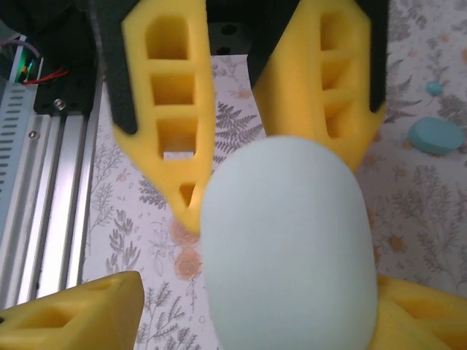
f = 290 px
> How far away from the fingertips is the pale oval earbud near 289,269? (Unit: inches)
1.5 in
